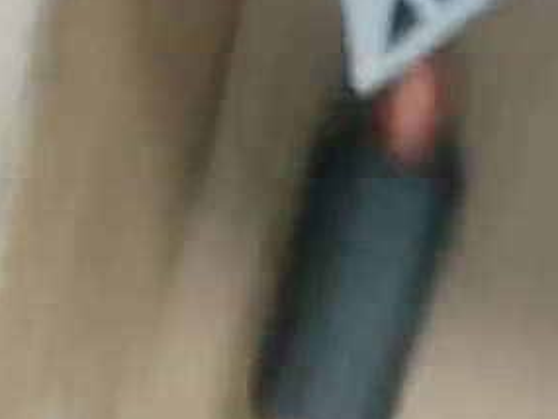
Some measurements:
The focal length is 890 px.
Measured from the camera, point column 376, row 139 is 17.6 centimeters away.
The 3D distance between point column 541, row 372 and the black sleeve at column 357, row 282 comes to 4.2 centimeters.
The black sleeve at column 357, row 282 has a depth from the camera of 17.1 centimeters.
Of point column 296, row 112 and point column 414, row 30, the camera is farther from point column 296, row 112.
Between point column 541, row 372 and point column 414, row 28, the nearer to the camera turns out to be point column 414, row 28.
From the lens, point column 339, row 353 is about 17.0 centimeters away.
Seen from the camera, point column 185, row 341 lies at a depth of 18.4 centimeters.
